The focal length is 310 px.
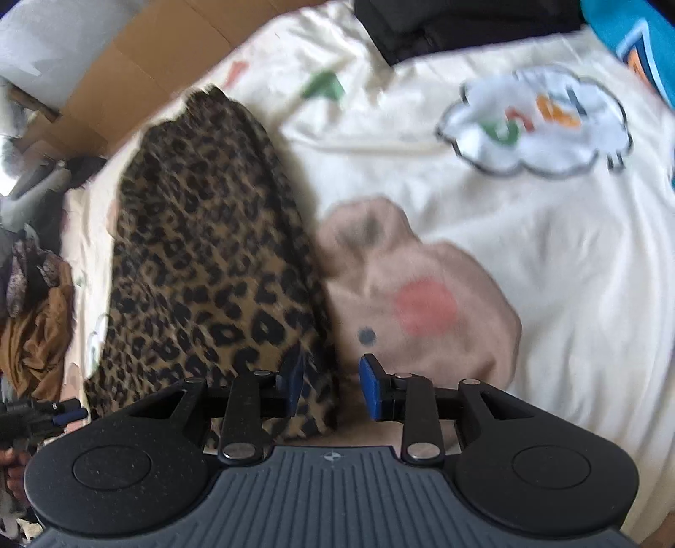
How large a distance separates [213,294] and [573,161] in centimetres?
28.8

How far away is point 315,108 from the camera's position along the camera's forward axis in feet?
0.906

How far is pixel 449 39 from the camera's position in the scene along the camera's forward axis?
211 mm

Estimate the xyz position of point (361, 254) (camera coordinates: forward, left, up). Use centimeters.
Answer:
(21.3, -1.8, 2.2)

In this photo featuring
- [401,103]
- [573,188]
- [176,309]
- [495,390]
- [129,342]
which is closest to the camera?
[495,390]

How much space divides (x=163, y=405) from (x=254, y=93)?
1.299 ft

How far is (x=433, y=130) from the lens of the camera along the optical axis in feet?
0.674

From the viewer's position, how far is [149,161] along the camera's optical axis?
33.9 centimetres

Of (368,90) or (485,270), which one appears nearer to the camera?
(485,270)

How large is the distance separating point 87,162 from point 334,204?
873mm

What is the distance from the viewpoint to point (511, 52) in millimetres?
191

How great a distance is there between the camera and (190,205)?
0.298m

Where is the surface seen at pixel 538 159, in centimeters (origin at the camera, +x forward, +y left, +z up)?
(16.6, -13.8, 8.6)

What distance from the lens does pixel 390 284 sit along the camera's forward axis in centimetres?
19.2

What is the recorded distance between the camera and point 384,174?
22.0cm

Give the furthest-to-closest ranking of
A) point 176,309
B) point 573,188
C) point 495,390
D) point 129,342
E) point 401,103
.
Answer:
1. point 129,342
2. point 176,309
3. point 401,103
4. point 573,188
5. point 495,390

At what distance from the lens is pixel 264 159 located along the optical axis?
26.1cm

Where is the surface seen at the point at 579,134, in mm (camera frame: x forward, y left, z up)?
(155, -178, 111)

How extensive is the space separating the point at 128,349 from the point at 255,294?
189 mm

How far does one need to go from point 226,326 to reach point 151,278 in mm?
112

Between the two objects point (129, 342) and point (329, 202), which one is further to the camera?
point (129, 342)

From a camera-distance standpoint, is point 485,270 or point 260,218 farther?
point 260,218

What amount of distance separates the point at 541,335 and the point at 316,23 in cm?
46.4
